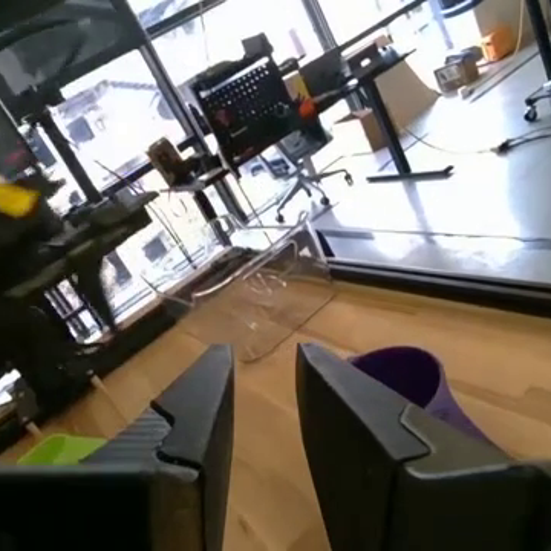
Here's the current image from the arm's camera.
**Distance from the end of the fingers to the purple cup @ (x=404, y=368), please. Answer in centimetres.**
The fingertips are 28.4cm from the purple cup @ (x=404, y=368).

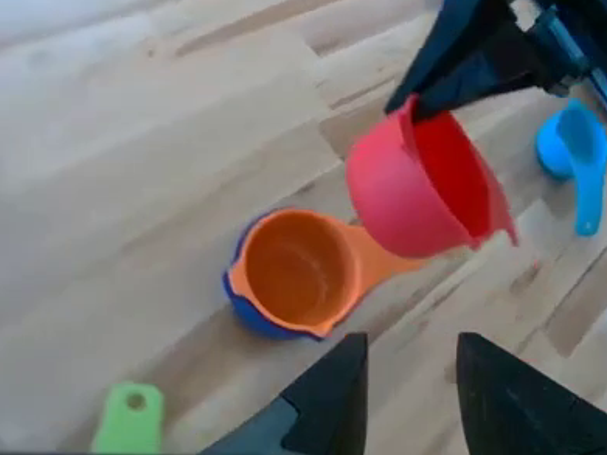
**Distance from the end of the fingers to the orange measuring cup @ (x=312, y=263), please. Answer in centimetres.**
The fingertips are 27.1cm from the orange measuring cup @ (x=312, y=263).

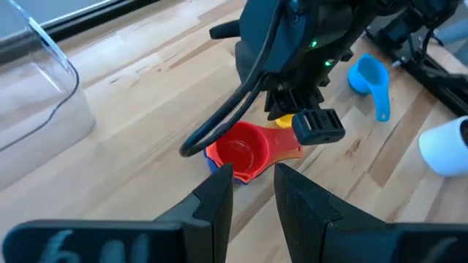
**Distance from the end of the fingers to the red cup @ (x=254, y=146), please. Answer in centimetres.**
The fingertips are 21.9cm from the red cup @ (x=254, y=146).

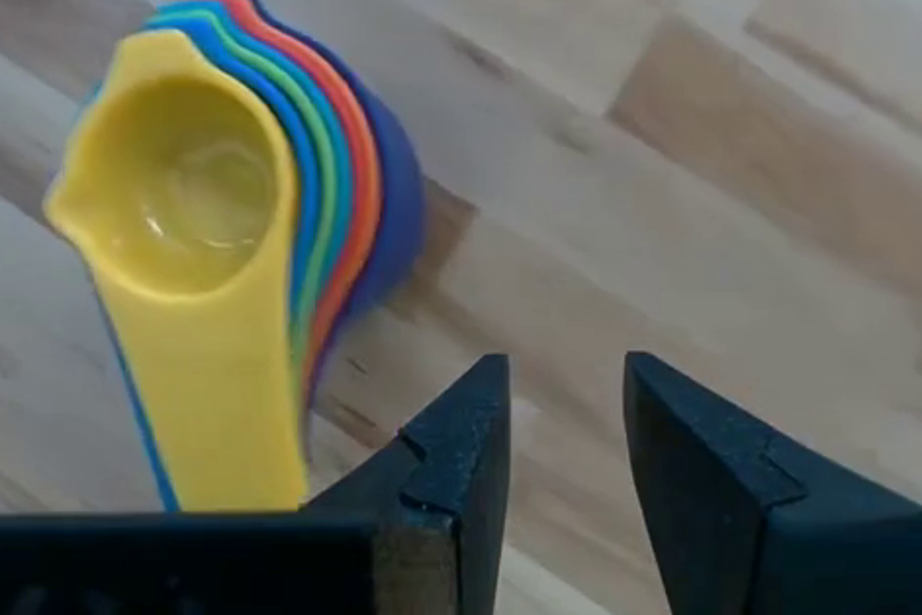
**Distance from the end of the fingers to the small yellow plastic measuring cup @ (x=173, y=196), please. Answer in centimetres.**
The fingertips are 10.6cm from the small yellow plastic measuring cup @ (x=173, y=196).

